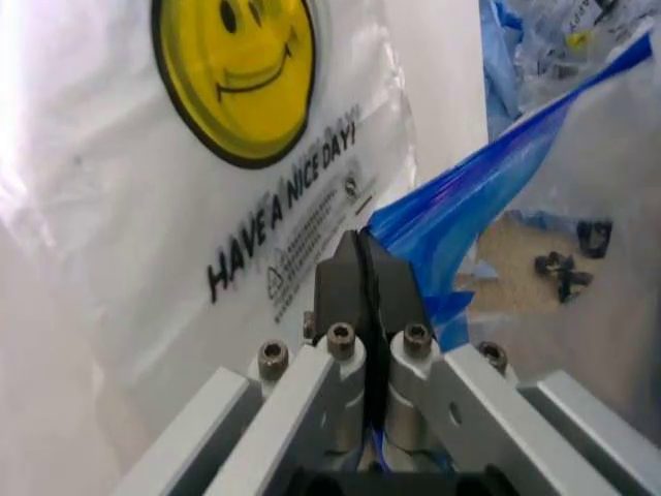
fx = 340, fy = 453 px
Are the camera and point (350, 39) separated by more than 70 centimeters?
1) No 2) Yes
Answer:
1
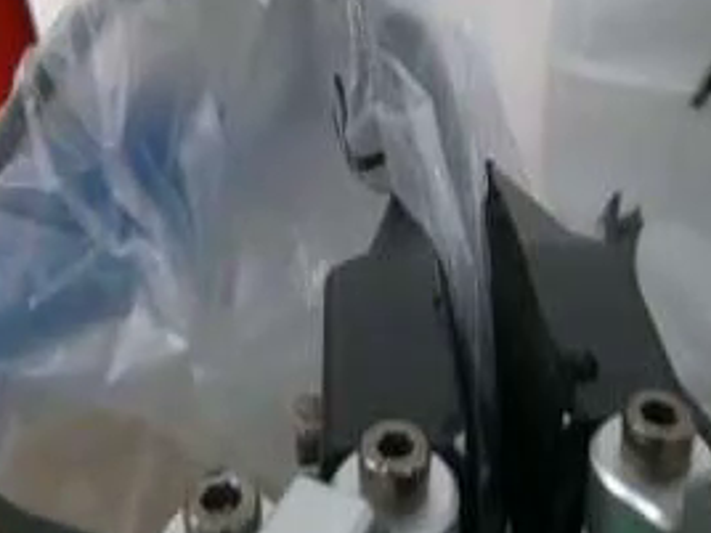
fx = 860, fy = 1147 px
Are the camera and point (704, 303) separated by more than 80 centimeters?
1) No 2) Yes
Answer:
1
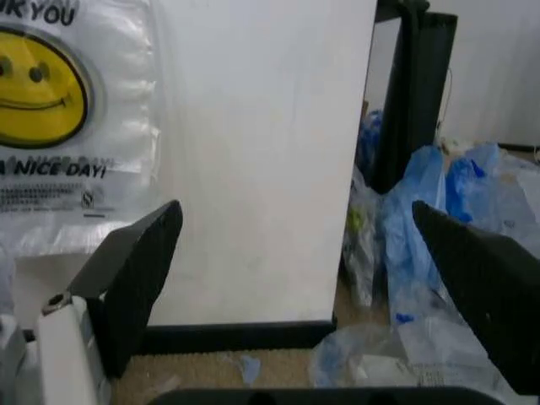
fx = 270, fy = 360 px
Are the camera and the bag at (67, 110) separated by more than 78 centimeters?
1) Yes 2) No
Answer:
2
